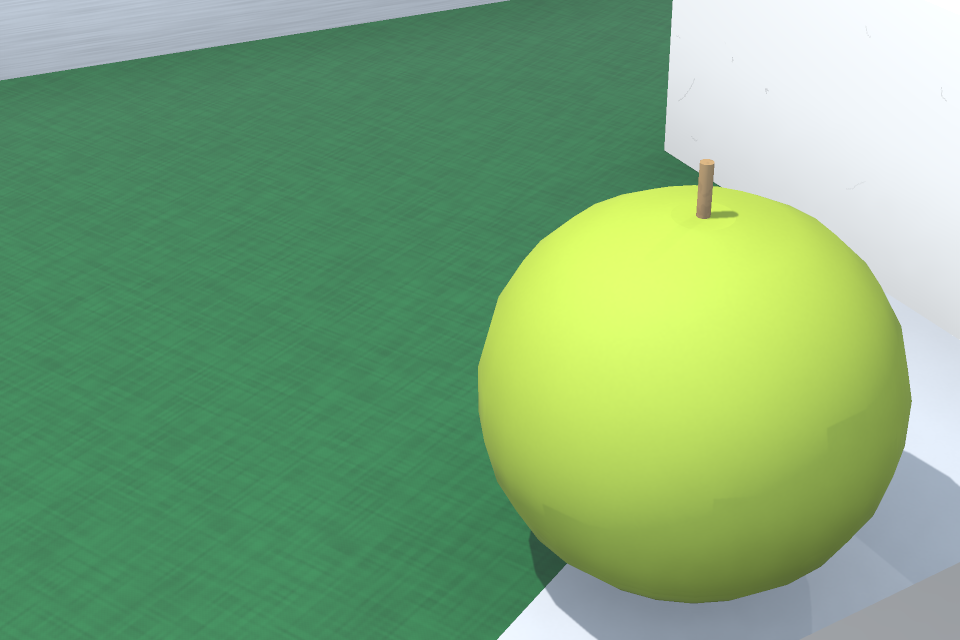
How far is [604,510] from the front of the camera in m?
0.273

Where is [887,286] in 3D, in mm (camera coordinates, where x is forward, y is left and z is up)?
(404, -100, 8)

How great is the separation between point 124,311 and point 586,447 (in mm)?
167

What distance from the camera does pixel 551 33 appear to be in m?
0.559

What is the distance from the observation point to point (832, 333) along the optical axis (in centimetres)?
27.1

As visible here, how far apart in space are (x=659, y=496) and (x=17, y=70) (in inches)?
13.06

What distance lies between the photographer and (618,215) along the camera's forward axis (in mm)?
288

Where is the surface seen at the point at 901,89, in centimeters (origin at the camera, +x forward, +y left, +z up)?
(38.2, -9.8, 5.3)

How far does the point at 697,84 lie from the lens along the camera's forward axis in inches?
17.87

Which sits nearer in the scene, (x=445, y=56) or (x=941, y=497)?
(x=941, y=497)

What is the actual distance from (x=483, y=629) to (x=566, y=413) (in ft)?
0.170

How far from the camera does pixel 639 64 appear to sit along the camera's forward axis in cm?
53.4

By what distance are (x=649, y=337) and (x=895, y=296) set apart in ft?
0.507

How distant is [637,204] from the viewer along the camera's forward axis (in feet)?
0.955

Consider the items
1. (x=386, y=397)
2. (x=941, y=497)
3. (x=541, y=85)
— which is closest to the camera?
(x=941, y=497)

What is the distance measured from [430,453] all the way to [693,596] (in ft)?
0.266

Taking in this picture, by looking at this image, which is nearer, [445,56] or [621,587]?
[621,587]

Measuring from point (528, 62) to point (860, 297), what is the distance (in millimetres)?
273

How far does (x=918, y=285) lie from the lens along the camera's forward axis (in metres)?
0.394

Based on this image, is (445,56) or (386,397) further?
(445,56)

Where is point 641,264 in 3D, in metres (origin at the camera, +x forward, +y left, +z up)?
(0.274, -0.027, 0.009)

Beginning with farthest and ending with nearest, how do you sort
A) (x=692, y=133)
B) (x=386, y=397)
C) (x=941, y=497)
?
(x=692, y=133) → (x=386, y=397) → (x=941, y=497)

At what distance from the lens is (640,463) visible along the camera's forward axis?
267mm
